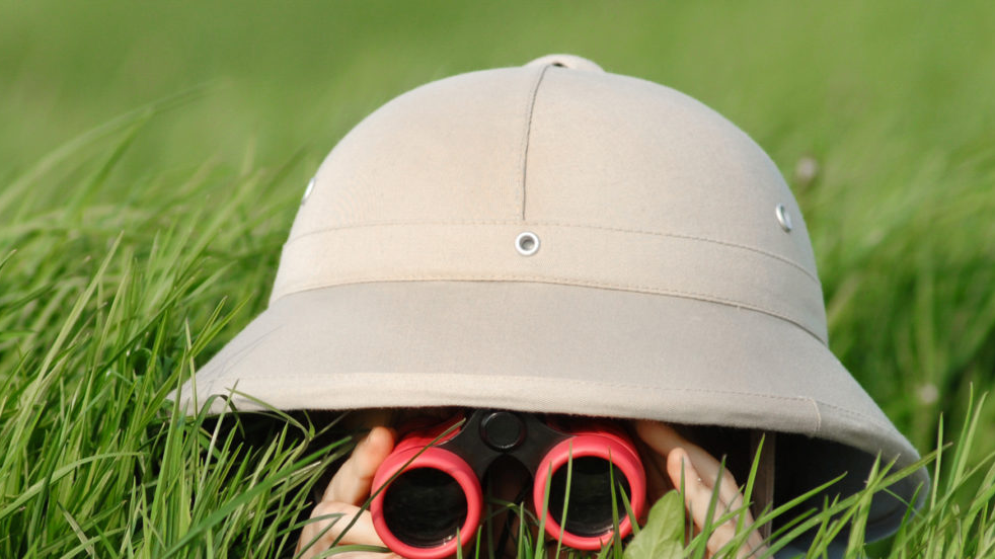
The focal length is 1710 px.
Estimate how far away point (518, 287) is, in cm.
71.8
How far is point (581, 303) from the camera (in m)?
0.711
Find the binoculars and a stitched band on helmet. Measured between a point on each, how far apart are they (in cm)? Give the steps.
Binoculars: pixel (486, 437), depth ≈ 68.0 cm
Stitched band on helmet: pixel (554, 263), depth ≈ 72.1 cm
Gap in the image plane ≈ 7.9 cm
Depth gap = 72.1 - 68.0 = 4.1 cm
Total distance = √(gap in the image plane² + depth gap²) = √(7.9² + 4.1²) = 8.9 cm
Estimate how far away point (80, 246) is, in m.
0.924
